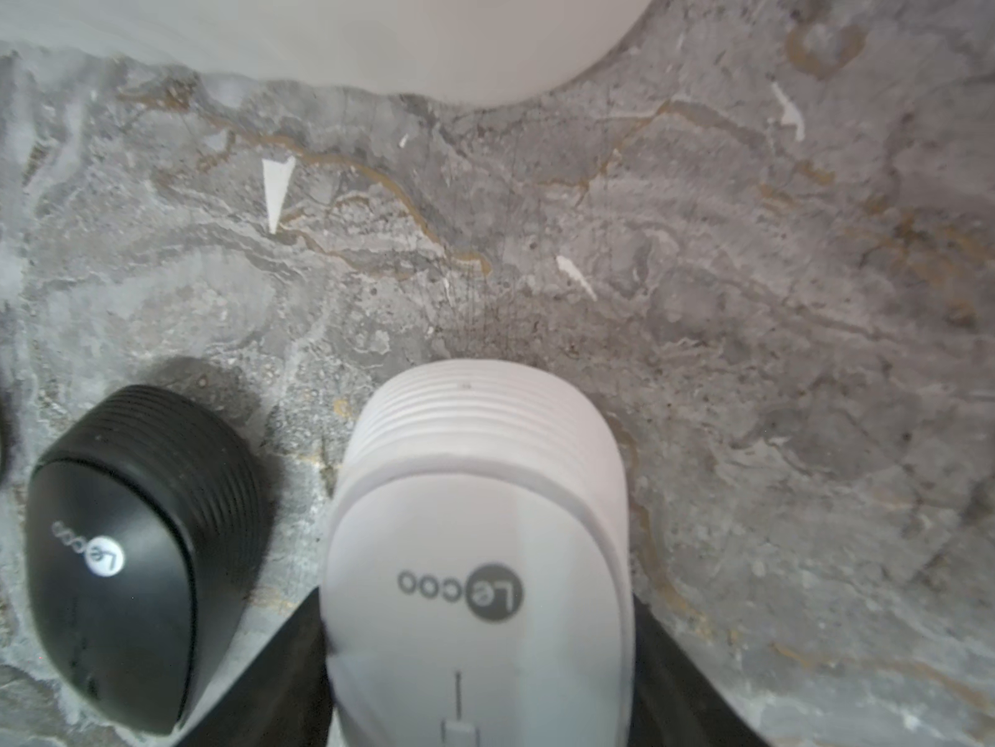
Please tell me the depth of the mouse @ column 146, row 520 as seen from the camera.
Estimated at 0.097 m.
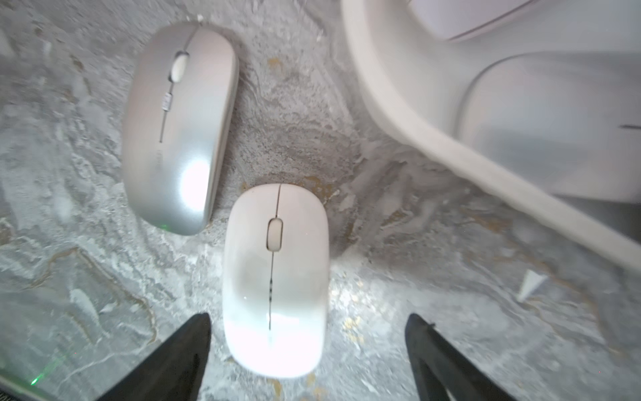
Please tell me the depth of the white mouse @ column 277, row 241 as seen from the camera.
Estimated at 0.112 m.
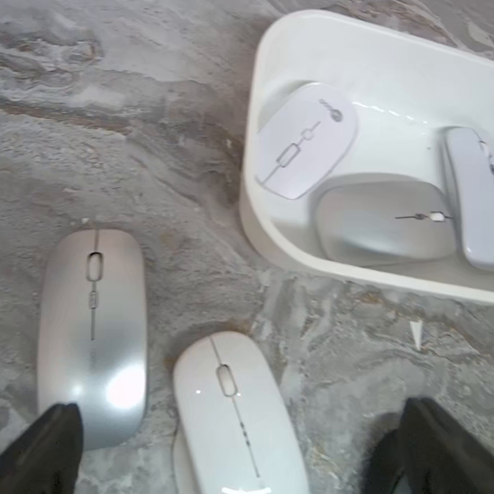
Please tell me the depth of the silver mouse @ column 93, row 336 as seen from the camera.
Estimated at 0.200 m.
